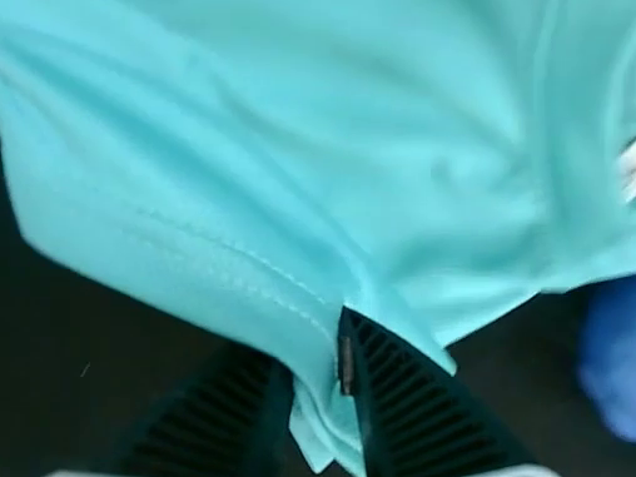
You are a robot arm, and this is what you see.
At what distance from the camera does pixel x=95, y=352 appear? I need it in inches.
7.9
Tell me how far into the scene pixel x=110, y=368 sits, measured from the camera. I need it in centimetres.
20.3
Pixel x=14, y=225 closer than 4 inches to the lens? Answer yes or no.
no
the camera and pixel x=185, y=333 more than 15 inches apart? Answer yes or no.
no
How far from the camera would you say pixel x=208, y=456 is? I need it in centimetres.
8.6
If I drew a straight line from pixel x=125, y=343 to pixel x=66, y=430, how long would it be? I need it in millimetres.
47
